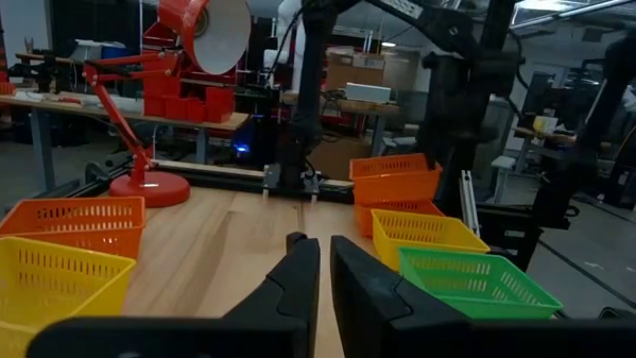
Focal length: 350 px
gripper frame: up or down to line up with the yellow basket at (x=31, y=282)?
down
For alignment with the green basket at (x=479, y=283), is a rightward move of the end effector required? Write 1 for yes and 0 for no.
1
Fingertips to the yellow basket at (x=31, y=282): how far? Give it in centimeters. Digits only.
39.8
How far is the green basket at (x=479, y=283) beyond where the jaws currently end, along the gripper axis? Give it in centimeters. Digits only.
30.5
